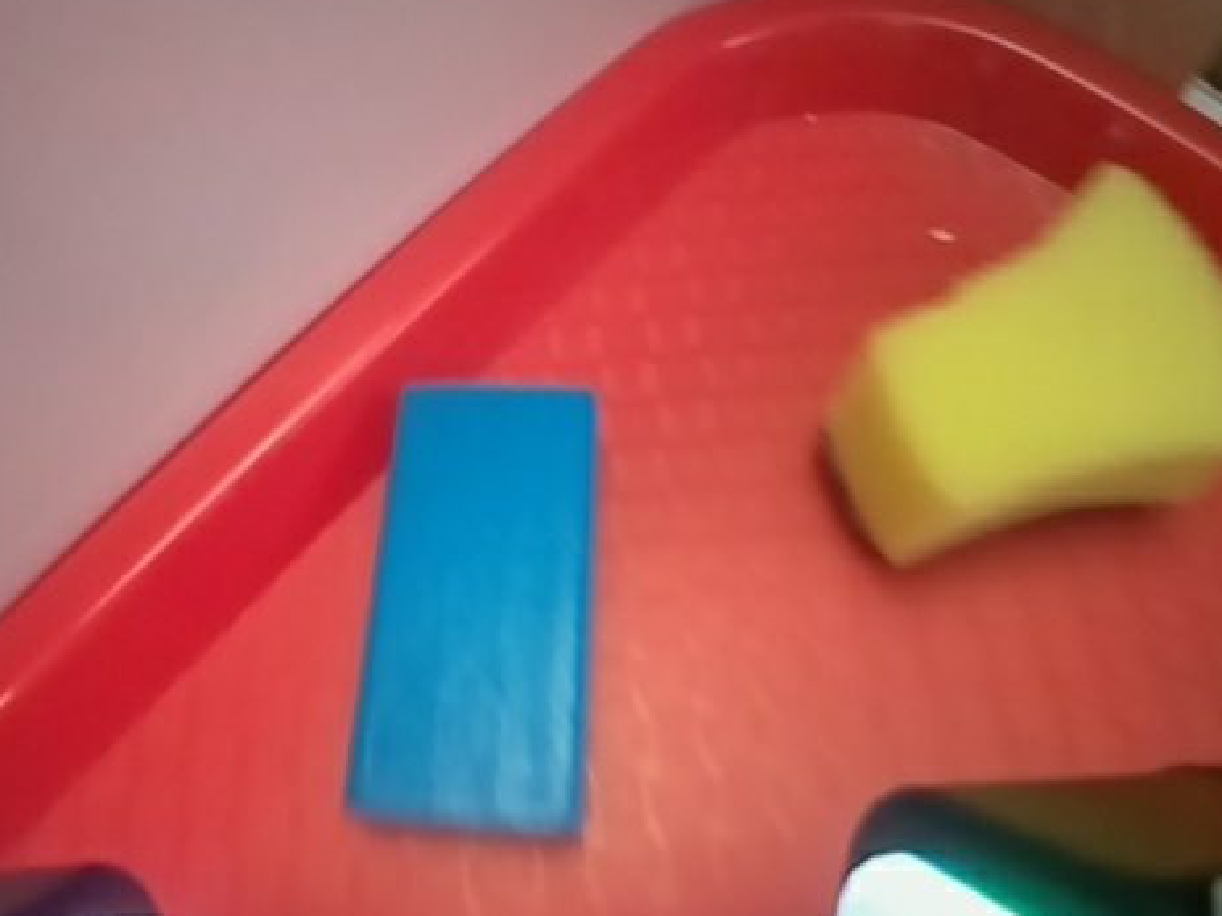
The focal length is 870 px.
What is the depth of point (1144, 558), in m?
0.134
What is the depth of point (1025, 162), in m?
0.160
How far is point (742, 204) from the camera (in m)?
0.160
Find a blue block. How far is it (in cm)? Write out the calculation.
Location: (481, 608)
Endpoints: (465, 829), (484, 389)
Span in pixels = sqrt((484 - 465)^2 + (829 - 389)^2) = 440 px
True span ≈ 6.6 cm
Depth = focal length * true span / span in pixels = 870 * 6.6 / 440 = 13.1 cm
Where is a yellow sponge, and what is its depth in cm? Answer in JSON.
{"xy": [1051, 378], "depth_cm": 11.2}
